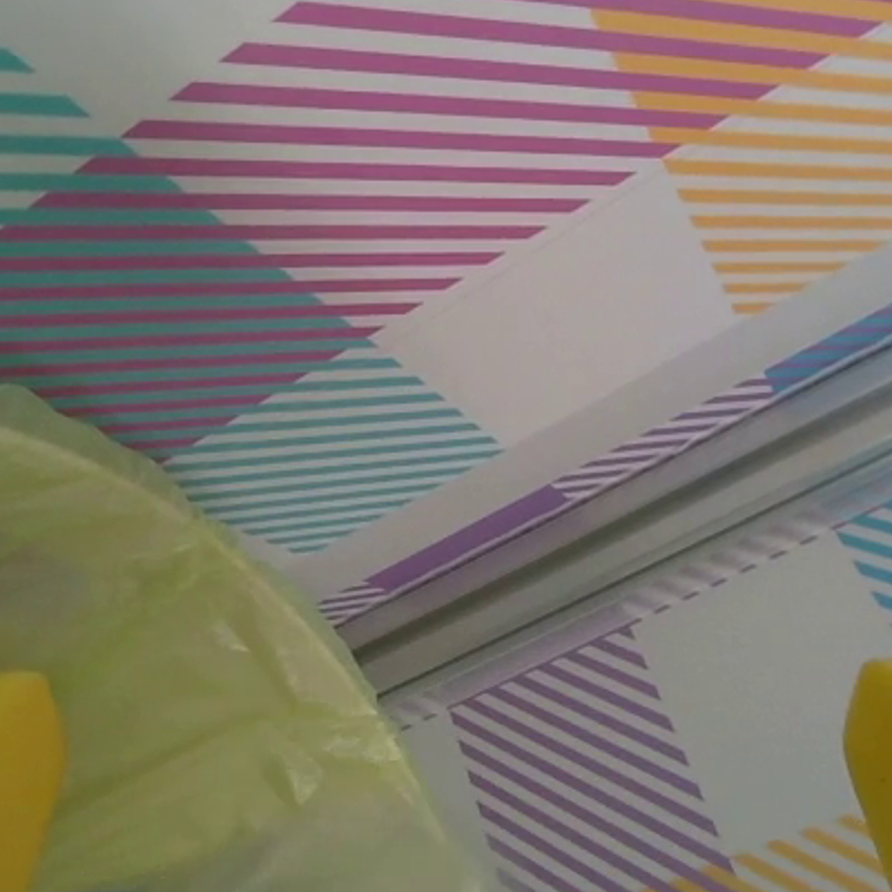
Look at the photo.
Q: Relative to my fingertips, how far to the side is the yellow-green bag seen at (70, 578) in cm?
A: 8 centimetres to the left
Q: How far off are the gripper fingertips from the aluminium post seen at (737, 444) in cm?
A: 26 centimetres
Q: Does the TCP fall short of the yellow-green bag seen at (70, 578) after 5.2 centimetres along its heading? Write 1 for yes and 0 for no.
A: 1
